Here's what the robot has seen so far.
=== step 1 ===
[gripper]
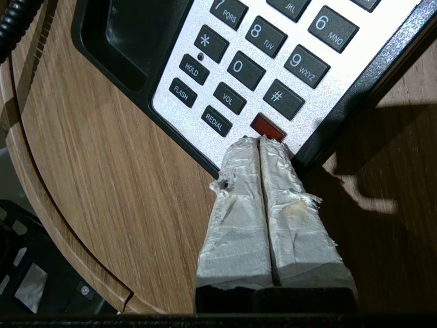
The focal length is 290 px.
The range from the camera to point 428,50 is 11 cm.
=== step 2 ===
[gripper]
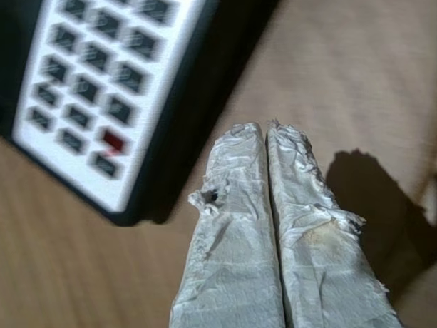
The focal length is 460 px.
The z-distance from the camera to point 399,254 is 18 cm.
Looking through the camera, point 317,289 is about 8 cm away.
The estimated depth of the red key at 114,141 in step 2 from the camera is 20 cm.
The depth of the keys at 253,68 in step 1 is 11 cm.
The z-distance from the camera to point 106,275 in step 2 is 24 cm.
